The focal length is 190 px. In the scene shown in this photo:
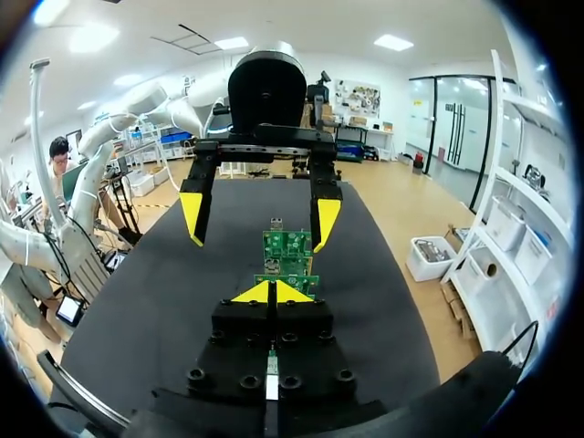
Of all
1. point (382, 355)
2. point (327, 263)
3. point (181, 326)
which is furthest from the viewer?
point (327, 263)

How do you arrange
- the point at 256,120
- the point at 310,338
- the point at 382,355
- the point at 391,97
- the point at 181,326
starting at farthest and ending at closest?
the point at 391,97, the point at 181,326, the point at 382,355, the point at 256,120, the point at 310,338

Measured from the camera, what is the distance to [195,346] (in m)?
0.229

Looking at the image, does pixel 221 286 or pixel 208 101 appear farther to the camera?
pixel 221 286

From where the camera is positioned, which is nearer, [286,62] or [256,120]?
[286,62]

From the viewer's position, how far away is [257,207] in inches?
23.77

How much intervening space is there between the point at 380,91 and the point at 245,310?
15.897 ft

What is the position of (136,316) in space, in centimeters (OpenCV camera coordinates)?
(-27.8, 19.7, 25.4)

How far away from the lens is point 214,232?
49.7 centimetres

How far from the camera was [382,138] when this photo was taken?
3876 millimetres

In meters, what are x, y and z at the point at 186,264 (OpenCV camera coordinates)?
(-0.214, 0.114, 0.391)

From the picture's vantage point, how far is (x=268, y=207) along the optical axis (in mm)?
602

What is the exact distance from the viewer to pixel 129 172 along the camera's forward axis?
120.9cm

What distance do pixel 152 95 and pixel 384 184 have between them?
118.91 inches

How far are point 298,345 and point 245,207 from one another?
0.562 metres

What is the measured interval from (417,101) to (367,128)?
1.575m

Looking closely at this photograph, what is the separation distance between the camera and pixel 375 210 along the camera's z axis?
2049mm

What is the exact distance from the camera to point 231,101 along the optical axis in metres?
0.148

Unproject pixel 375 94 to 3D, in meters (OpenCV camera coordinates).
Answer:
(2.123, -2.690, 3.352)

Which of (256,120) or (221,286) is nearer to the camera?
(256,120)

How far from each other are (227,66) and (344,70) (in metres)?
2.566

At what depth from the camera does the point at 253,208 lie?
0.600 m

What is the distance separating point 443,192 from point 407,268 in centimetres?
237.1
